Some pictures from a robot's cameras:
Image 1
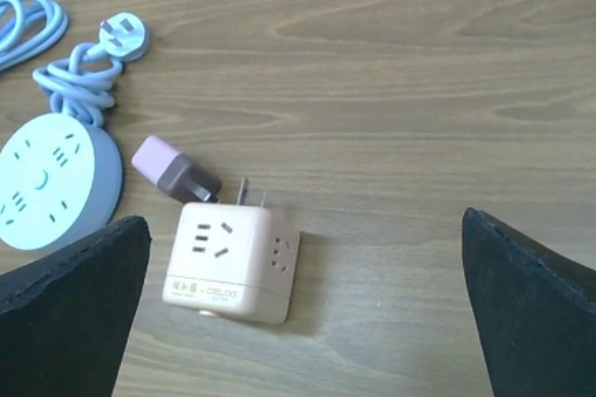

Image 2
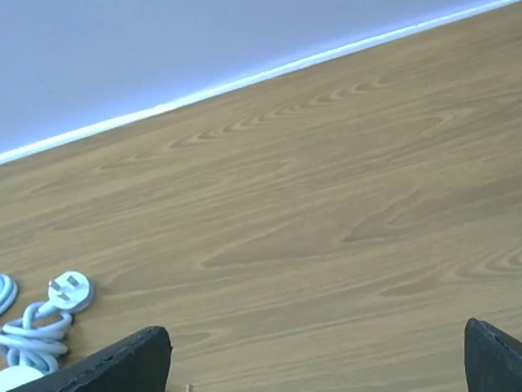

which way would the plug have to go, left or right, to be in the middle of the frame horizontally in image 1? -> right
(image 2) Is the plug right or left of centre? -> left
